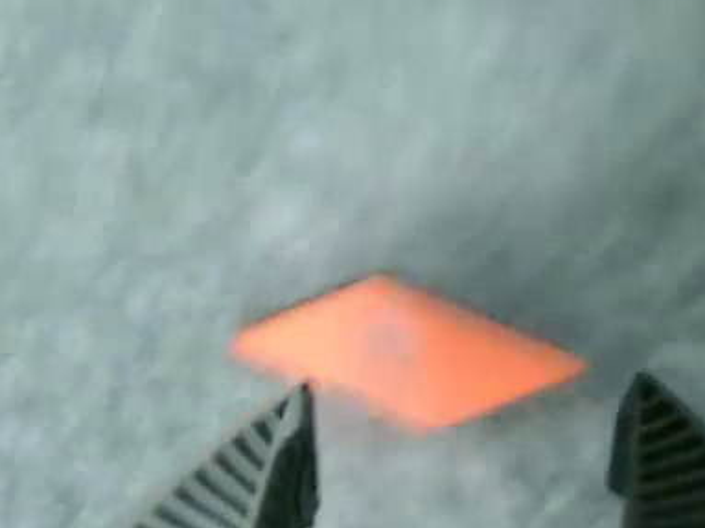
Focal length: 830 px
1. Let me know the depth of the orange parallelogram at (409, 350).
About 17.5 centimeters from the camera.
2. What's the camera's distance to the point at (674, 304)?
It's roughly 17.5 centimeters from the lens.
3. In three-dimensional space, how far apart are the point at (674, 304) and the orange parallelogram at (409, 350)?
They're about 5.8 centimeters apart.
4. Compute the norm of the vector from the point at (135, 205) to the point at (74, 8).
Close to 4.7 centimeters.
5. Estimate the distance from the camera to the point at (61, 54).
19.4 centimeters from the camera.
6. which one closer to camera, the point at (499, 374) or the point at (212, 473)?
The point at (212, 473) sits closer.
